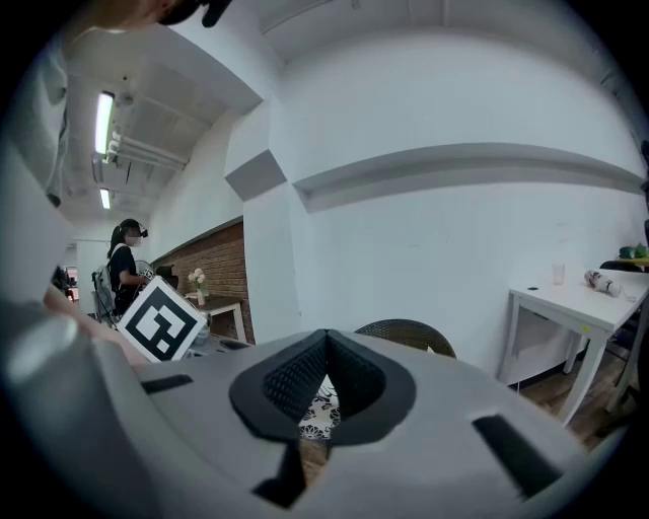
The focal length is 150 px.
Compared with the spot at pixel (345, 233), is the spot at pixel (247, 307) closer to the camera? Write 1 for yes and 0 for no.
0
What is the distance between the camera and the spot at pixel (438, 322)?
~25.4in
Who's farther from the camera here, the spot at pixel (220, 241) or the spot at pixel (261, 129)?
the spot at pixel (220, 241)
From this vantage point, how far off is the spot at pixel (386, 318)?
~29.8in
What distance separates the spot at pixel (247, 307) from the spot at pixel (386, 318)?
~44.1in
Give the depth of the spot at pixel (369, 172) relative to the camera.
~30.9in
